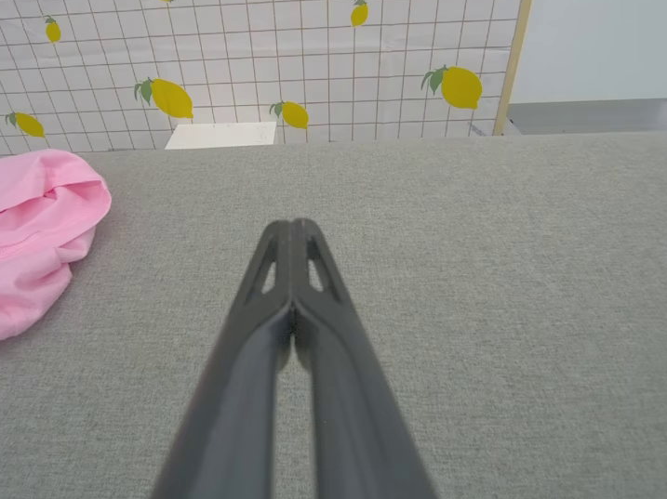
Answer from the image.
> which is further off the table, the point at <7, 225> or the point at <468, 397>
The point at <7, 225>
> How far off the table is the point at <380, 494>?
Roughly 160 millimetres
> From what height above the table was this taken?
Roughly 219 millimetres
